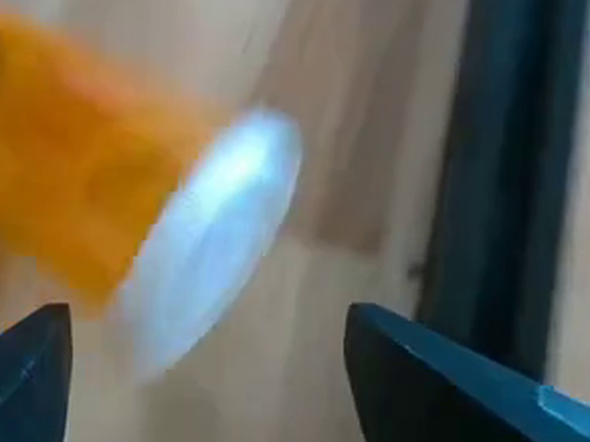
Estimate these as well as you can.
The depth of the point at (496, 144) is 14.1 centimetres.
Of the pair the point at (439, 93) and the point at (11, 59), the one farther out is the point at (439, 93).
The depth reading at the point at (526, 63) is 14.9 centimetres.
